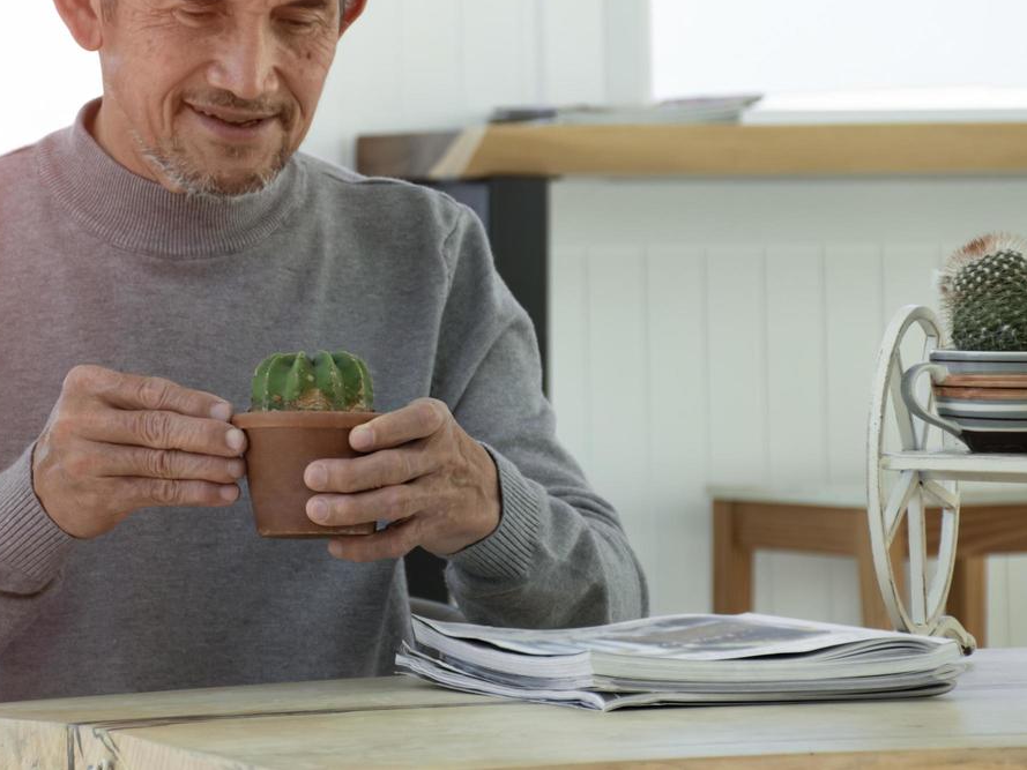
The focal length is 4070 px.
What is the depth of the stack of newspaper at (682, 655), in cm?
201.5
